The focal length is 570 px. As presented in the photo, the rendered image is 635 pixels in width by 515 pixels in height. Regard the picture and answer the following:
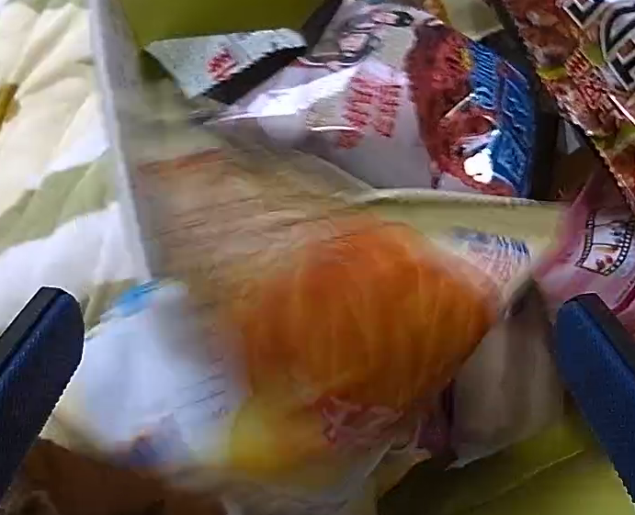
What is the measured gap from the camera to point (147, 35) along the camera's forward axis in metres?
0.259

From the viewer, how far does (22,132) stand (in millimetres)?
542

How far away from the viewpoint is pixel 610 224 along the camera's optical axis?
0.577ft

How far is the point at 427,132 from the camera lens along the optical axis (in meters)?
0.170

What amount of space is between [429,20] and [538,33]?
41mm

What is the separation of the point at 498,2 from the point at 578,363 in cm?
14.6

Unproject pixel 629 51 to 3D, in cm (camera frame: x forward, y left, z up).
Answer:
(16.3, -10.7, 6.5)

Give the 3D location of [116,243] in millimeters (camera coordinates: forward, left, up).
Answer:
(487, 179, 8)

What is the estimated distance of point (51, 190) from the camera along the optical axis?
0.514 m

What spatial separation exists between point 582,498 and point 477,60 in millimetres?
179

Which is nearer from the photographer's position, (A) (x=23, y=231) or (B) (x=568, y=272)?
(B) (x=568, y=272)

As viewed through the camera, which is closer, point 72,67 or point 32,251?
point 32,251

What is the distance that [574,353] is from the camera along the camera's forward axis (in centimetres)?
10.8

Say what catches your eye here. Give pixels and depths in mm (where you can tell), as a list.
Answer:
- silver-and-red bag (634, 71): 164 mm
- orange corn-stick bag (349, 337)

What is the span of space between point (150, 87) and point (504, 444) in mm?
226

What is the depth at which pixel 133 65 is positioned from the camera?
0.771 feet

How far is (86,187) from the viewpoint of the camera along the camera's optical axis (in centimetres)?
50.8

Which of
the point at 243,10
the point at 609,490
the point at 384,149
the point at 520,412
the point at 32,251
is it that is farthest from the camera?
the point at 32,251
